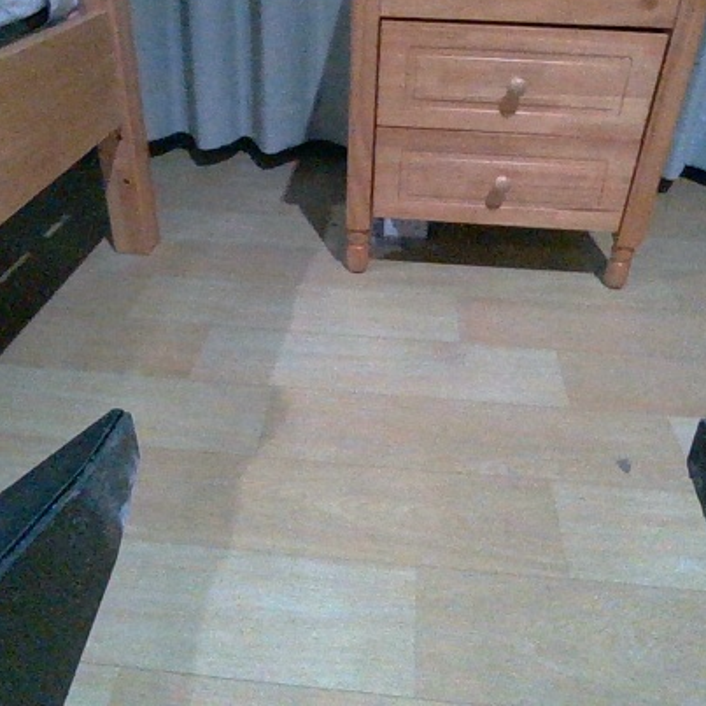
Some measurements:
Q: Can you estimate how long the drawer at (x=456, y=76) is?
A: Judging from the image, the drawer at (x=456, y=76) is about 14.1 inches long.
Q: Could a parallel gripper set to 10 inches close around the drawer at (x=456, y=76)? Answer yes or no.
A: yes
